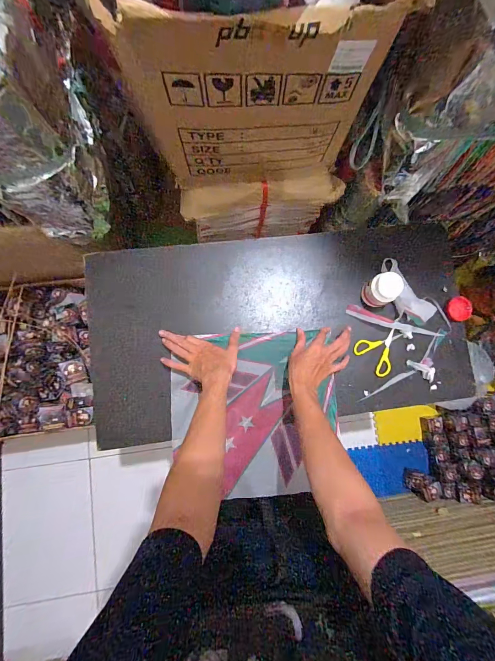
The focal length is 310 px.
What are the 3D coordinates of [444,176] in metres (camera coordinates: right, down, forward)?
(0.444, -0.344, 0.682)

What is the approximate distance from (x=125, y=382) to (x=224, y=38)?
22.96 inches

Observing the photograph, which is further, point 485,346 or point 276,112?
point 485,346

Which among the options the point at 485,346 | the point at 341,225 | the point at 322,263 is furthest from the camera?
the point at 485,346

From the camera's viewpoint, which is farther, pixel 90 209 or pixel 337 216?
pixel 337 216

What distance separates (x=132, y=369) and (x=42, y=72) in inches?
18.96

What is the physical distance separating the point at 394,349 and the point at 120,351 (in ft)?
1.896

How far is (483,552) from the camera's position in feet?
3.118

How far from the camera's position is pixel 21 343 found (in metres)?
0.907

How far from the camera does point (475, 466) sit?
1151 millimetres

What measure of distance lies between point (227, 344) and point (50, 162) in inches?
16.93

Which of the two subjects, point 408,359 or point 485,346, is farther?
point 485,346

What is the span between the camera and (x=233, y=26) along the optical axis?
40.4cm

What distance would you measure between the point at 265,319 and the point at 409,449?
41.77 inches

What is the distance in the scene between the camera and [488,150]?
62.3cm

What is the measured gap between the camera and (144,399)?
649 mm

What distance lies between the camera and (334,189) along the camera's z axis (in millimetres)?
788

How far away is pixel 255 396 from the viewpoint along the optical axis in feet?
2.096

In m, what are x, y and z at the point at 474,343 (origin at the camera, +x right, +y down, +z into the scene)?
(0.947, 0.054, 1.256)

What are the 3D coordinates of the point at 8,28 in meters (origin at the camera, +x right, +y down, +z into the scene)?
(-0.287, -0.365, 0.403)

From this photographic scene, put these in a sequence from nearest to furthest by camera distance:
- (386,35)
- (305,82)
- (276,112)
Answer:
1. (386,35)
2. (305,82)
3. (276,112)

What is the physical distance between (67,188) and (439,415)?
146.5cm

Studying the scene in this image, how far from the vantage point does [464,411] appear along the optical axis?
3.997 feet
